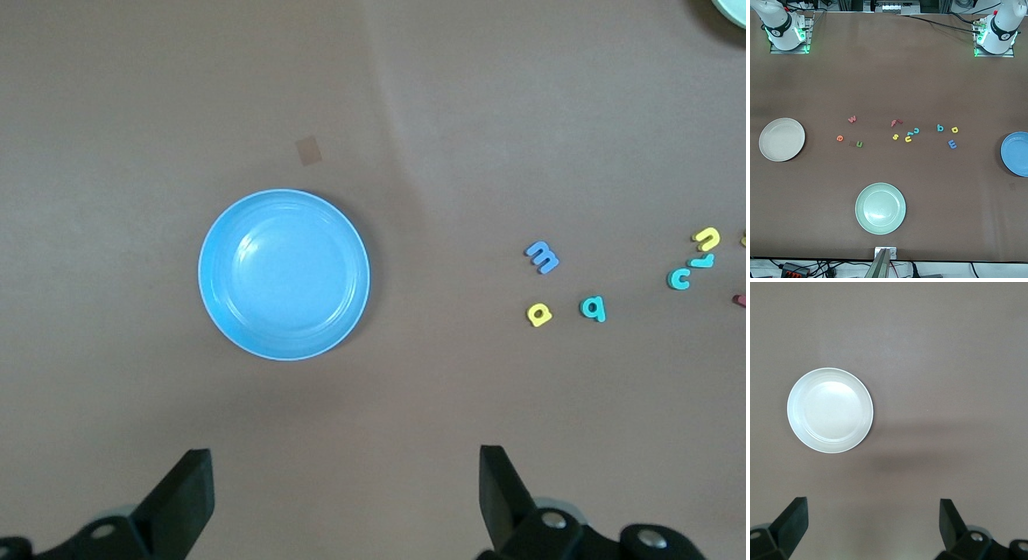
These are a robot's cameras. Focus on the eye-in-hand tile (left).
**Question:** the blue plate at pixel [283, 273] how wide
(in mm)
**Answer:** roughly 197 mm

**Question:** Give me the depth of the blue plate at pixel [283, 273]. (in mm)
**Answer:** Approximately 536 mm.

